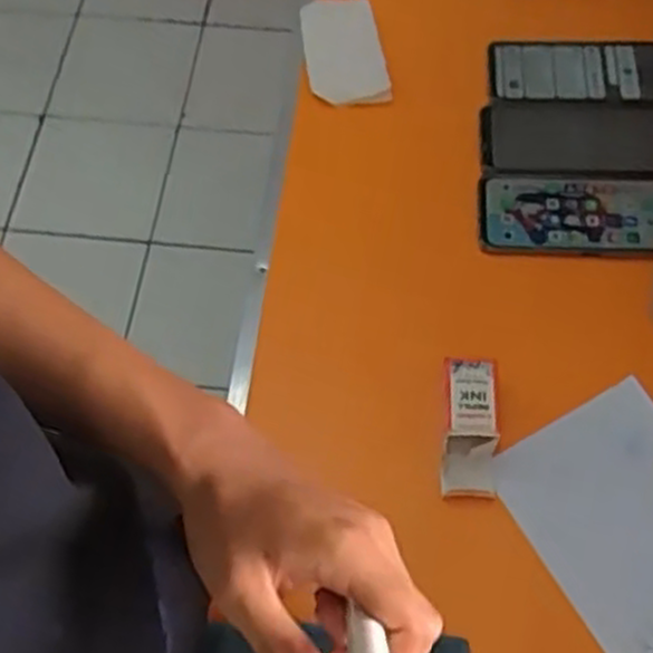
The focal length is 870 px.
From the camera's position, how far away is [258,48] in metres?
1.967

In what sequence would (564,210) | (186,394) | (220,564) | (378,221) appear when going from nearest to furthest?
(220,564), (186,394), (564,210), (378,221)

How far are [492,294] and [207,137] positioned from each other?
1.122 meters

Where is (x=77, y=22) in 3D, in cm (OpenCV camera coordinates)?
(-57.0, -69.6, 203.2)

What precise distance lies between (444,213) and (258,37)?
1253 mm

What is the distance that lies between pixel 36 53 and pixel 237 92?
508 millimetres

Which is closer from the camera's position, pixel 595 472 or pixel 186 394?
pixel 186 394

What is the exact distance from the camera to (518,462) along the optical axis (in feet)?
2.172

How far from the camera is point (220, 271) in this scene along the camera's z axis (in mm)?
1775

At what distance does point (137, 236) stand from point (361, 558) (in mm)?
1542

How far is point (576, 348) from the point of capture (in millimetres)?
894

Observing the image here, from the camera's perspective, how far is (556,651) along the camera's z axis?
62.0cm

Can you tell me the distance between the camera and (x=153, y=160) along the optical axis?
1866 mm

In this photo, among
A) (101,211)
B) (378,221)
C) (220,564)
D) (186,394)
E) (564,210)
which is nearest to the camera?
(220,564)

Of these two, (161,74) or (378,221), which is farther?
(161,74)

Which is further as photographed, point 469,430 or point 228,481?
point 469,430

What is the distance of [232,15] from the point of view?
202.3 cm

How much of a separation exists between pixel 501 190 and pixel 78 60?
4.960ft

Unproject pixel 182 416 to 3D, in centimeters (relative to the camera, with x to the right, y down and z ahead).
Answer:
(-6.8, 4.3, 41.6)

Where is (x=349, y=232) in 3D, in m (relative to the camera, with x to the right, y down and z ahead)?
(0.025, -0.098, 0.909)

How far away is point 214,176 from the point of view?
1.835 metres

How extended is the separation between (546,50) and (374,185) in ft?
0.702

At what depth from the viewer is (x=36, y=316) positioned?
0.441m
